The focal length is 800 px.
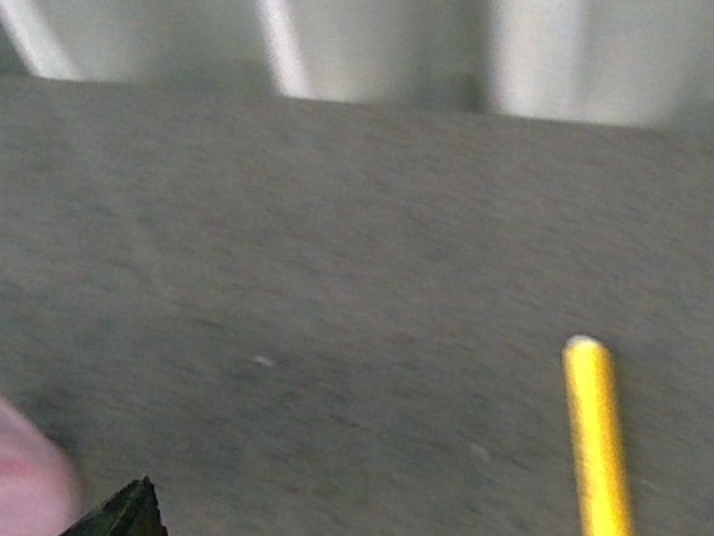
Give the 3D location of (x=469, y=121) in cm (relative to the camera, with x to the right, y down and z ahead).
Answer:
(6.6, -8.5, 46.9)

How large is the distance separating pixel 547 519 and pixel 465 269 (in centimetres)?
13.6

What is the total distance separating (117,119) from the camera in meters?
0.512

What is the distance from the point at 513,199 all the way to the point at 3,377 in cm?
27.3

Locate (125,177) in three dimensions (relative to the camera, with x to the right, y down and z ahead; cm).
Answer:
(-13.4, -5.2, 47.7)

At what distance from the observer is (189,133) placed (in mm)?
495

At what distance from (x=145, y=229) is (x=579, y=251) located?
23.3 cm

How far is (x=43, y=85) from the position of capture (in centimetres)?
54.4

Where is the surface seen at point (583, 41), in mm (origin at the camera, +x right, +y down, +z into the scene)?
(119, -119, 420)

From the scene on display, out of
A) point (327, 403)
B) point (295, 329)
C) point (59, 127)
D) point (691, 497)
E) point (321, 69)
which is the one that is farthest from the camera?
point (59, 127)

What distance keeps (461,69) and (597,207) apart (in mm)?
135

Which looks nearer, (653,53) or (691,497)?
(691,497)

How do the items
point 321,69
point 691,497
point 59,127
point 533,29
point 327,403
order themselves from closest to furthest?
point 691,497 → point 327,403 → point 533,29 → point 321,69 → point 59,127

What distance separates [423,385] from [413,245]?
85 millimetres

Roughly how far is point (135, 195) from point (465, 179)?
18.7cm

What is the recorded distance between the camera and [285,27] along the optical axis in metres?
0.451

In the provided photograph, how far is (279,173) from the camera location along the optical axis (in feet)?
1.517

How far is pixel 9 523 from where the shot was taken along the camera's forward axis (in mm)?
299

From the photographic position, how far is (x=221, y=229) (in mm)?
440

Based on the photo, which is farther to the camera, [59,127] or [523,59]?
[59,127]

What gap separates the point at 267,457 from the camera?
34.7 cm

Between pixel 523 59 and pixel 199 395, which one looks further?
pixel 523 59

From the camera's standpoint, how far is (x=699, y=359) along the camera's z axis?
1.135 ft
